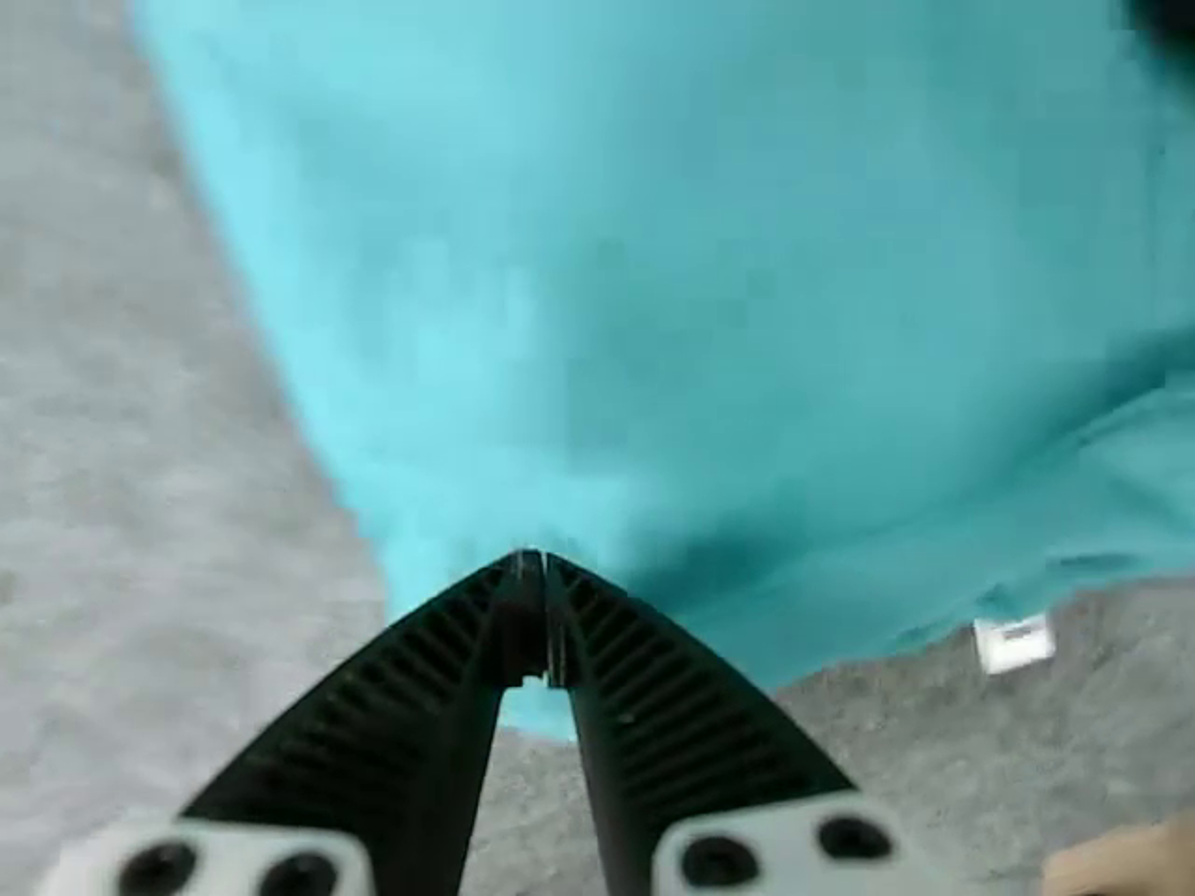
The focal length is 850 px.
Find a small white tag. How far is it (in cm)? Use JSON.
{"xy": [1011, 644], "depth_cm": 18.6}
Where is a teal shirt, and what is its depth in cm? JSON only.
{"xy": [777, 312], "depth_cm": 15.5}
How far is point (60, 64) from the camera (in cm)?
16.0
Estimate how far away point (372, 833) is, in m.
0.079
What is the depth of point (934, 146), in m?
0.147
